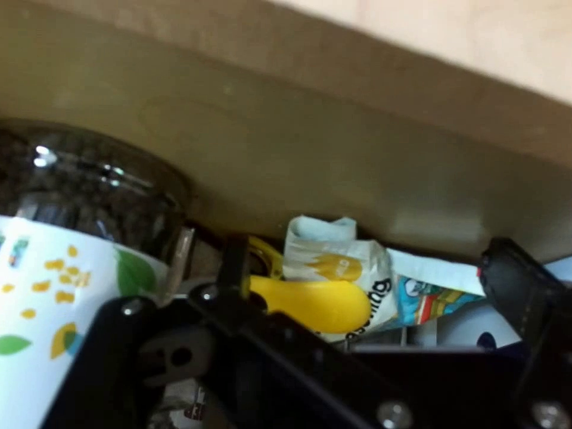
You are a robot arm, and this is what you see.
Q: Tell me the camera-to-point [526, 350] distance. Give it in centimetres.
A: about 17.3 cm
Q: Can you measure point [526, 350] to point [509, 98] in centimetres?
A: about 13.5 cm
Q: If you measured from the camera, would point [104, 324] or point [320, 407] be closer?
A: point [320, 407]
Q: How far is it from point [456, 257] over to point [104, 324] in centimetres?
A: about 13.9 cm
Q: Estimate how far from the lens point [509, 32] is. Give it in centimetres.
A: about 7.4 cm
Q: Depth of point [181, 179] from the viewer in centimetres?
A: about 13.6 cm
